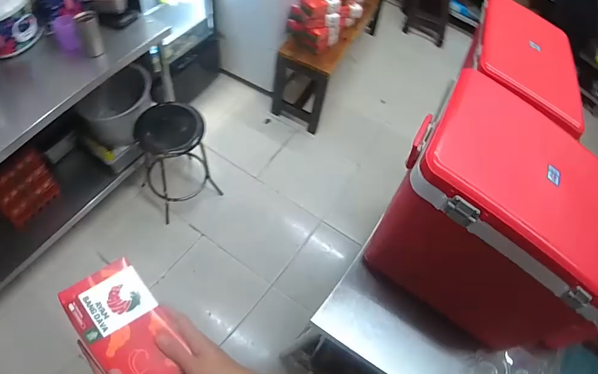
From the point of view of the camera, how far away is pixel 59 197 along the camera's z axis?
148.8 centimetres

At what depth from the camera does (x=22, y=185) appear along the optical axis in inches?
48.14

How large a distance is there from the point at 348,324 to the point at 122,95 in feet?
4.547

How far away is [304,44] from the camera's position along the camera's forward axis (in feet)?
5.646

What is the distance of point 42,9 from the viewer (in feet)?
3.478

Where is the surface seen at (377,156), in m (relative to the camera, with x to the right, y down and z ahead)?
(0.432, -0.155, 2.011)

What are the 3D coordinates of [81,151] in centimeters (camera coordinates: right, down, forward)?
(-101.7, -14.9, 154.3)

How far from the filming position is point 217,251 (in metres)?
1.621

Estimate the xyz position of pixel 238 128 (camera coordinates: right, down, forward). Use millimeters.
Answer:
(-323, -315, 1964)

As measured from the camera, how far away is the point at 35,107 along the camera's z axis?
1.152 metres

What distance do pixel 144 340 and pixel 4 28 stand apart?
4.303 feet

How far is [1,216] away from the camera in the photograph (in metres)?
1.271

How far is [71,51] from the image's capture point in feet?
3.774

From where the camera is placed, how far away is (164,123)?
139.8cm
